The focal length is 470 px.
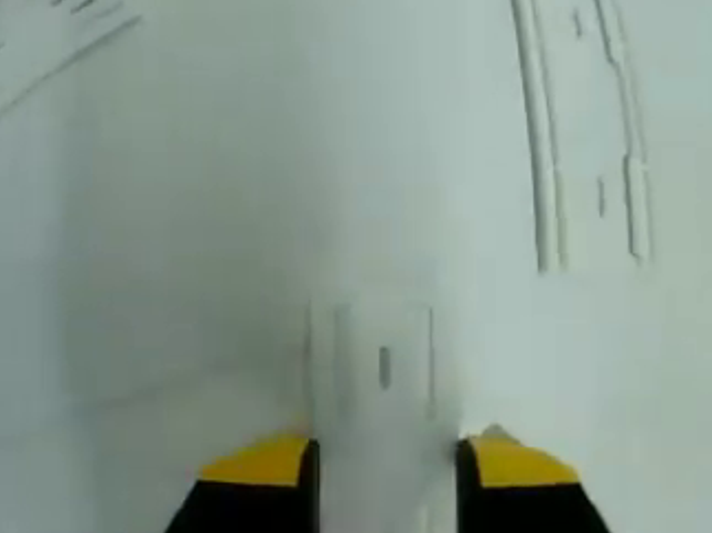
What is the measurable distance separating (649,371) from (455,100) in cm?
10.9

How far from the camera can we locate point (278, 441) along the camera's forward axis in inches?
4.10

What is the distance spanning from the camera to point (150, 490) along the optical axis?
138mm

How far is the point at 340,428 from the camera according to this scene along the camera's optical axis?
125 millimetres

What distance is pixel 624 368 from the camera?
0.13 meters

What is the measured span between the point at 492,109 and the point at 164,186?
103mm

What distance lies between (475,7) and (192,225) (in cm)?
11.2

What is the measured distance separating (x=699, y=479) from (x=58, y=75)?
0.934 ft

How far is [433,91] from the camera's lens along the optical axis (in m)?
0.13

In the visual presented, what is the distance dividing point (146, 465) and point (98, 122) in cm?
11.7

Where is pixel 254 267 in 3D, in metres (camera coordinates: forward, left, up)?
(0.134, 0.030, -0.001)

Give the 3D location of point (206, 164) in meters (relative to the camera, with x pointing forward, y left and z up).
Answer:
(0.134, 0.046, 0.030)

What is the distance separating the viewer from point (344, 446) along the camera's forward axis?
0.408 feet

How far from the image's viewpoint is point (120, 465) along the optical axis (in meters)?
0.14

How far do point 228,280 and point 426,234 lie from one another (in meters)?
0.06

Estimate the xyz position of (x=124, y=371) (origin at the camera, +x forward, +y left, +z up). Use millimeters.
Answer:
(137, 76, -36)

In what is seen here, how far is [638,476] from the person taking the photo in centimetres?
13.0

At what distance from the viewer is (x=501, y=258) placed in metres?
0.13
